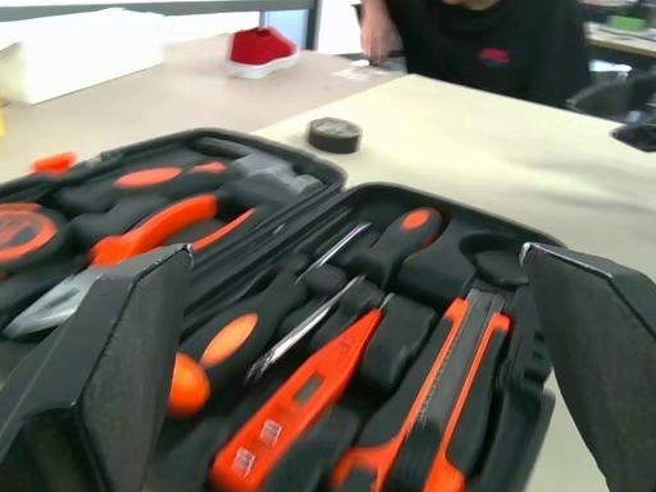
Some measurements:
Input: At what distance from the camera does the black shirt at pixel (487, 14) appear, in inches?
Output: Approximately 35.6 in.
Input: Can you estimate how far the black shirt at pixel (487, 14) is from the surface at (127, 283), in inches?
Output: Approximately 38.6 in.
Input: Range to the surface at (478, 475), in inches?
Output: Approximately 6.5 in.
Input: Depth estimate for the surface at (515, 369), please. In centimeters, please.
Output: Approximately 20.2 cm.
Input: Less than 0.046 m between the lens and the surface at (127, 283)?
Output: No.
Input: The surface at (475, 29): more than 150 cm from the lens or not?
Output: No.
